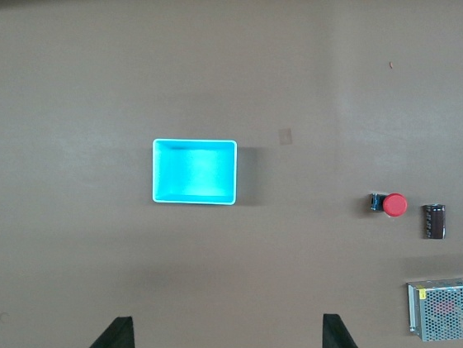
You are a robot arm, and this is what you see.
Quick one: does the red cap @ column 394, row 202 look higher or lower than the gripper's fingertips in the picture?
In the picture, the red cap @ column 394, row 202 appears higher than the gripper's fingertips.

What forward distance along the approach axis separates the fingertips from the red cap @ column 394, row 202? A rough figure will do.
Around 36 centimeters to go.

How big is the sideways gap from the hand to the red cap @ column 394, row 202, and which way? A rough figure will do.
25 centimeters to the right, more or less.

